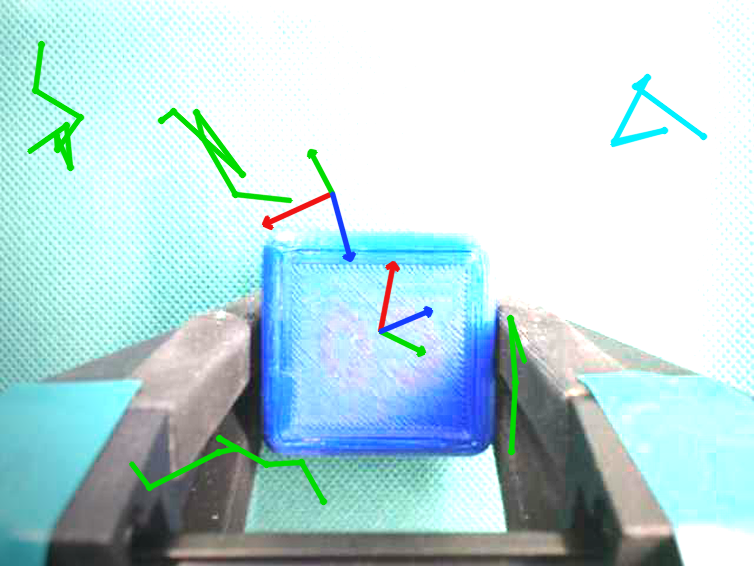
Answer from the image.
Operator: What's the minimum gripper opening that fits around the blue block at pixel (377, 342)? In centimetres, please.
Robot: 4.0 centimetres.
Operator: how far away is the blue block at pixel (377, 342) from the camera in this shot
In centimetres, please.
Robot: 12.7 centimetres.
